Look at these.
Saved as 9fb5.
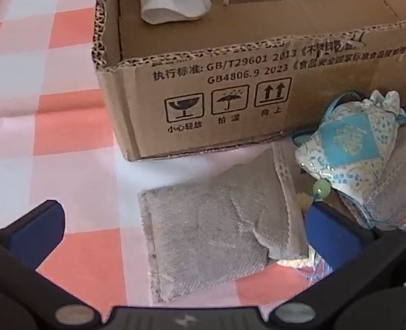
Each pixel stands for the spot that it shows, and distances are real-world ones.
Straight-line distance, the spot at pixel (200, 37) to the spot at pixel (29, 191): 16.2 centimeters.
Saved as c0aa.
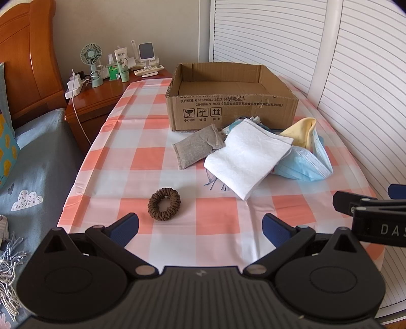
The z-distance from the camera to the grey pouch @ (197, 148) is 30.6 centimeters.
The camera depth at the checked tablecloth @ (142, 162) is 31.8 centimeters.
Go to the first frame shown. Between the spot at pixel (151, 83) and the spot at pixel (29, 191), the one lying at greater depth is the spot at pixel (29, 191).
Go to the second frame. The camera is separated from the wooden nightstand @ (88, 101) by 61.9 centimeters.
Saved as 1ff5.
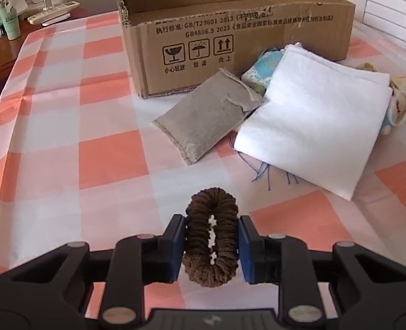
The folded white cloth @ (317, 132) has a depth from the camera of 21.3 centimeters.
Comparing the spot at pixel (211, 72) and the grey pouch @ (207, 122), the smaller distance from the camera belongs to the grey pouch @ (207, 122).
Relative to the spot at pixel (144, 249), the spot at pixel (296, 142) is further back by 11.2 centimeters.
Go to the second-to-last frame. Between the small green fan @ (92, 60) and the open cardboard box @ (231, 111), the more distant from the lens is the small green fan.
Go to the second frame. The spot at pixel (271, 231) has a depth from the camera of 12.0 centimeters.
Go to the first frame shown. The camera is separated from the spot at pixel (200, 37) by 26.7 centimeters.
